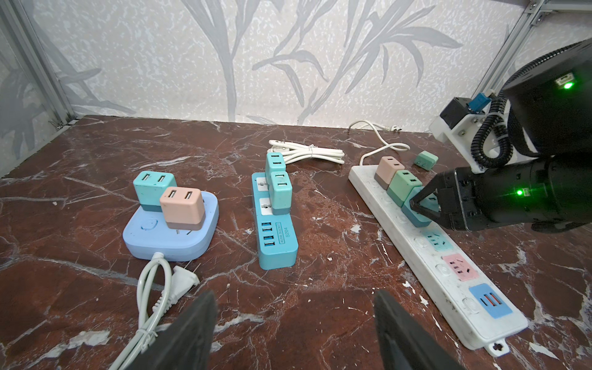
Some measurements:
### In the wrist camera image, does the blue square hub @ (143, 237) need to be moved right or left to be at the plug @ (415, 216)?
right

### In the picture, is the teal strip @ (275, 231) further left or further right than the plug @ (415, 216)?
left

